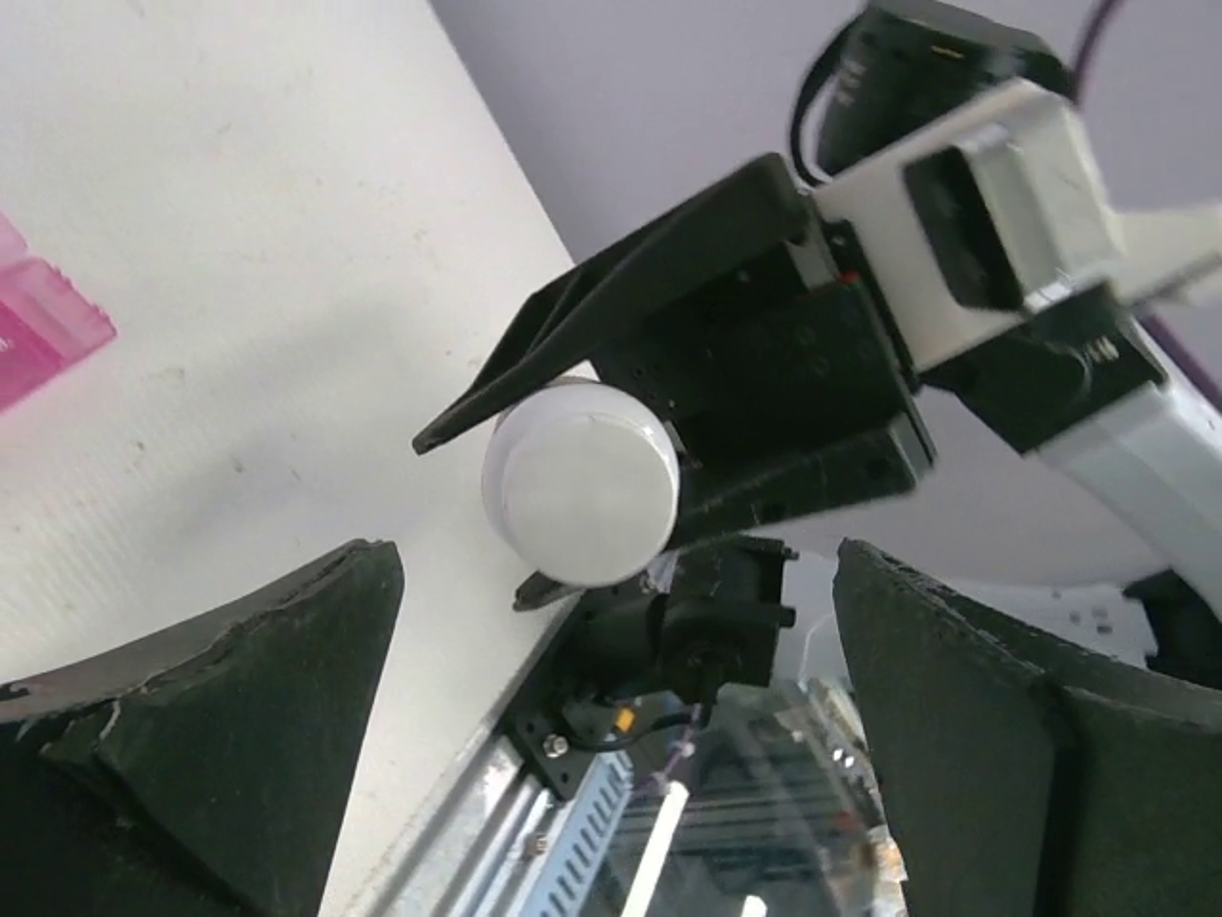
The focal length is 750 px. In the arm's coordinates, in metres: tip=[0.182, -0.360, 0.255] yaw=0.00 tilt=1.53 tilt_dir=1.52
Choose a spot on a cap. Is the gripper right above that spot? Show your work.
Cap: at (579, 478)
Where the gripper would land: (84, 745)
Error right in the picture ≈ -0.003 m
Error up in the picture ≈ 0.020 m
Picture right, in the arm's axes = (cos(yaw), sin(yaw)) = (cos(0.00), sin(0.00)) = (1.000, 0.000)
Picture up, in the arm's axes = (-sin(yaw), cos(yaw)) = (0.000, 1.000)
Move = error right × picture right + error up × picture up = -0.003 × (1.000, 0.000) + 0.020 × (0.000, 1.000) = (-0.003, 0.020) m
Target = tip + move = (0.182, -0.360) + (-0.003, 0.020) = (0.179, -0.340) m
Distance to move = √((-0.003)² + 0.020²) = 0.02022 m
Lined up (within 0.02 m)? 0.02022 ≥ 0.02, so no
